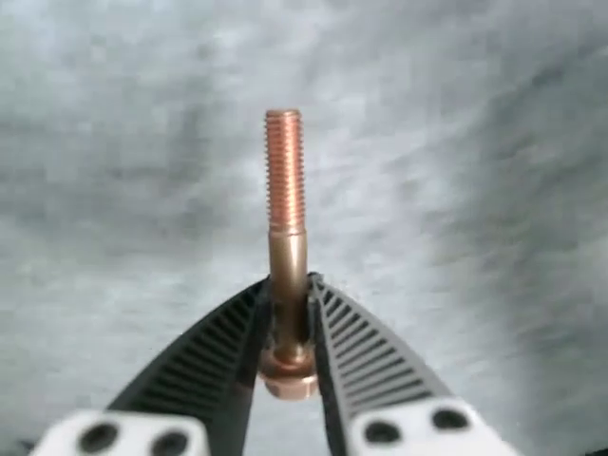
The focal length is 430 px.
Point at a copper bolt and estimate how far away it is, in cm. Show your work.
Position in the image: (288, 366)
Endpoints: (273, 110), (290, 398)
Size in the image = sqrt((290 - 273)^2 + (398 - 110)^2) = 289 px
Physical size ≈ 8.0 cm
Distance = focal length * physical size / size in the image = 430 * 8.0 / 289 = 11.9 cm
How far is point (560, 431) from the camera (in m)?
0.221
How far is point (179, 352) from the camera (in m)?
0.096
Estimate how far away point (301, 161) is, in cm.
11.5
